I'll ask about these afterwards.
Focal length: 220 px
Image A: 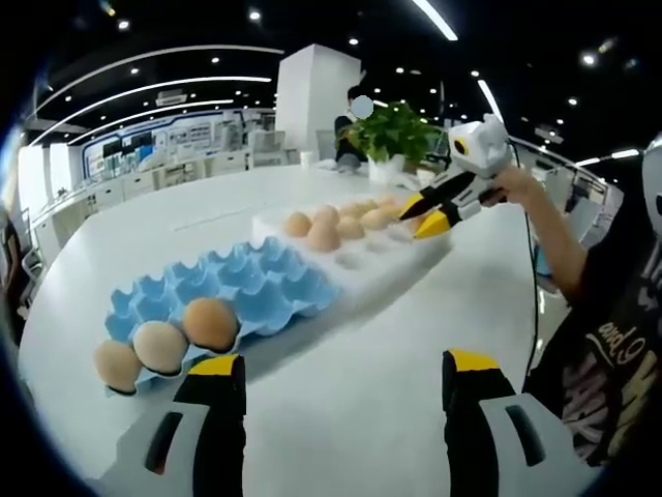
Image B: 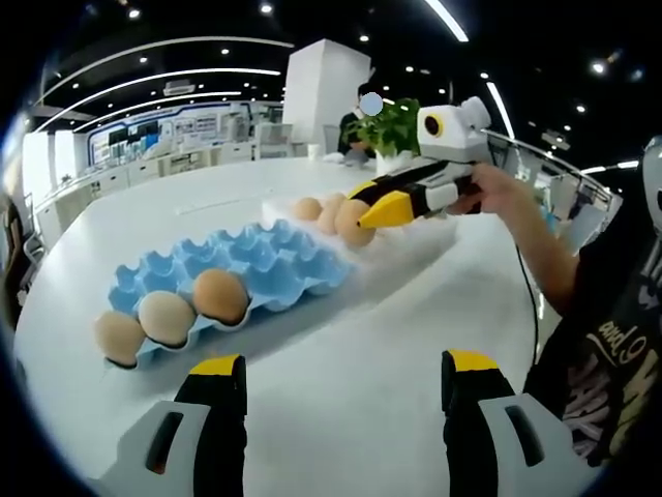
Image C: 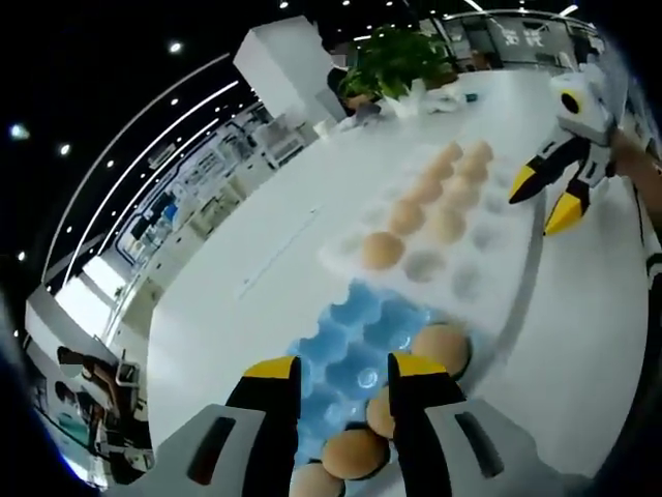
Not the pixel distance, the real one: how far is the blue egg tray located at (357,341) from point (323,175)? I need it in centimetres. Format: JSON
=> {"answer_cm": 50.2}
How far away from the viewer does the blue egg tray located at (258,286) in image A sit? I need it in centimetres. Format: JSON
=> {"answer_cm": 19.6}
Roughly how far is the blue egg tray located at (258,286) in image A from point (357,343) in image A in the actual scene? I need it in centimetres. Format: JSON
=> {"answer_cm": 10.4}
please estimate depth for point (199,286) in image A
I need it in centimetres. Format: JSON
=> {"answer_cm": 18.4}
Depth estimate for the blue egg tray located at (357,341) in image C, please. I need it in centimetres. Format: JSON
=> {"answer_cm": 17.3}
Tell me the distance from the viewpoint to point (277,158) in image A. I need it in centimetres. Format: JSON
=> {"answer_cm": 263.8}
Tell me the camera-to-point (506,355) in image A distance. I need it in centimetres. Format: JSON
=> {"answer_cm": 15.5}
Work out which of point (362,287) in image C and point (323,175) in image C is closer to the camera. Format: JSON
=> {"answer": "point (362,287) in image C"}
